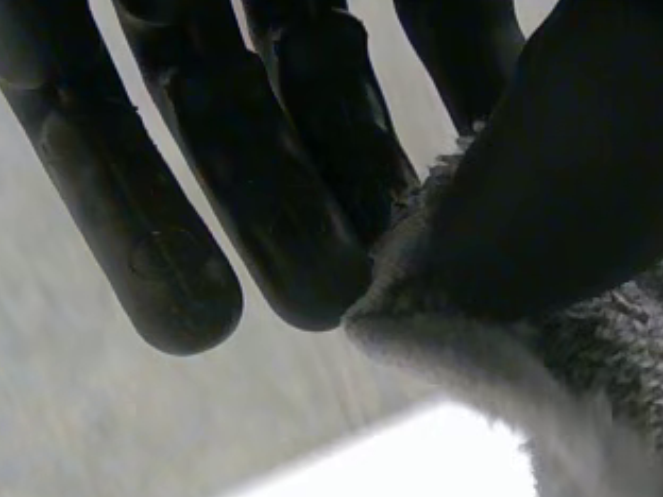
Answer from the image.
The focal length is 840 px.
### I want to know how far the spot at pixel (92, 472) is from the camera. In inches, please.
27.2

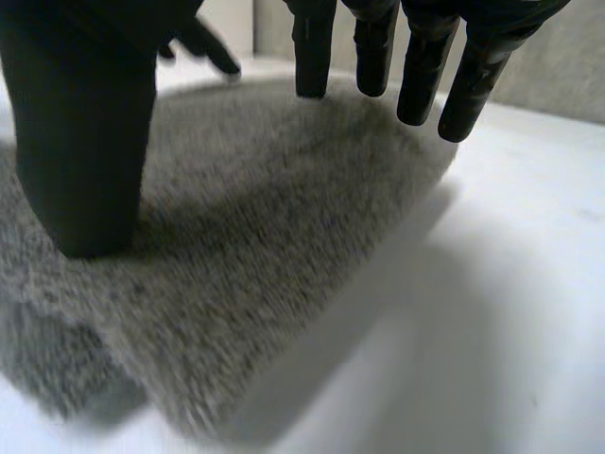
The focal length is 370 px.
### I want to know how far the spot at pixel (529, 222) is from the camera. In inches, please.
9.4

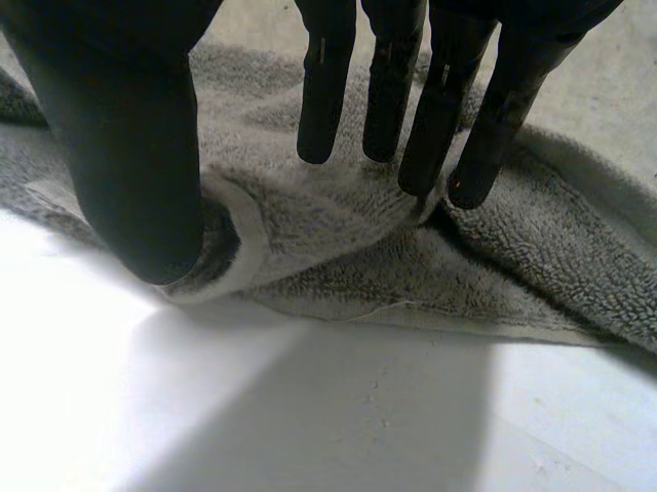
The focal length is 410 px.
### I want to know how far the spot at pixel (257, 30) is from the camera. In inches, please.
28.8

